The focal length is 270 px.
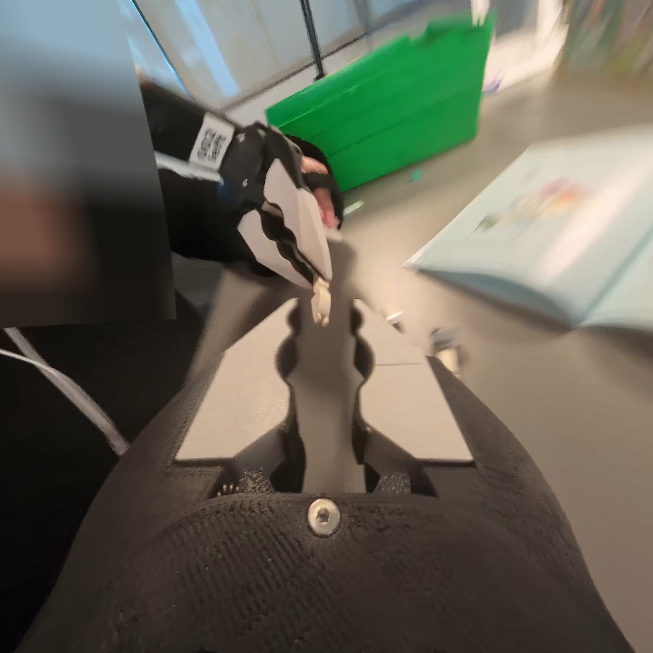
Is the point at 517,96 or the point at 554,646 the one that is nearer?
the point at 554,646

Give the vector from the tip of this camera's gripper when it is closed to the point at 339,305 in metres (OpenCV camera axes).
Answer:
(0.012, -0.005, 0.087)

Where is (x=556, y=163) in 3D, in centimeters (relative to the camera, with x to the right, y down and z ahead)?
(19.5, -13.9, 23.2)

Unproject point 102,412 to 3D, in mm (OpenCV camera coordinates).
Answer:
(-163, 63, 200)

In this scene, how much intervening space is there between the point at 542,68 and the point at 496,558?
0.629m

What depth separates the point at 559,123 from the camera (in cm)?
29.9

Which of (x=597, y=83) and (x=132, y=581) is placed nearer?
(x=132, y=581)

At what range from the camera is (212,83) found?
2.298 metres

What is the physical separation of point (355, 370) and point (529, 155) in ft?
0.893

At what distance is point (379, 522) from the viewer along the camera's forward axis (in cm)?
4.9

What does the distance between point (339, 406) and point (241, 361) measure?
10.1cm

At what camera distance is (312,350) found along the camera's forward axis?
0.217m

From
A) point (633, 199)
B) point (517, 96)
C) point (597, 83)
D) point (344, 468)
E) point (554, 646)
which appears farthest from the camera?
point (517, 96)

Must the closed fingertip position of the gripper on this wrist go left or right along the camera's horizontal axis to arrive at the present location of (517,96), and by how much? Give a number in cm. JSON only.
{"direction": "right", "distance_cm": 26.7}

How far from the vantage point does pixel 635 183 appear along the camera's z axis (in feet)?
0.609

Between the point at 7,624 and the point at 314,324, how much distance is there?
25.7 cm

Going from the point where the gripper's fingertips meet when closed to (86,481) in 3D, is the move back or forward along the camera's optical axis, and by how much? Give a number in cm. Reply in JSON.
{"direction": "forward", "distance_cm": 3.1}

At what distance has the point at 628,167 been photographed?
0.194m

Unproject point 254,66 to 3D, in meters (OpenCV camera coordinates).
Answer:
(-0.585, -2.111, 2.227)

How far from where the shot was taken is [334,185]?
22.8 cm

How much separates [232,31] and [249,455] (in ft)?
10.221

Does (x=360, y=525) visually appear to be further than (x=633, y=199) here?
No

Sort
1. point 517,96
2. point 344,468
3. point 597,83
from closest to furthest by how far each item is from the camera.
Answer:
point 344,468, point 597,83, point 517,96

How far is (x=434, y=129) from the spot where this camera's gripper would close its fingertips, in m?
0.313

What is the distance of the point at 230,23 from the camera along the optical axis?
6.739 feet

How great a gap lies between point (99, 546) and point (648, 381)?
210 millimetres

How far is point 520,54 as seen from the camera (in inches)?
18.59
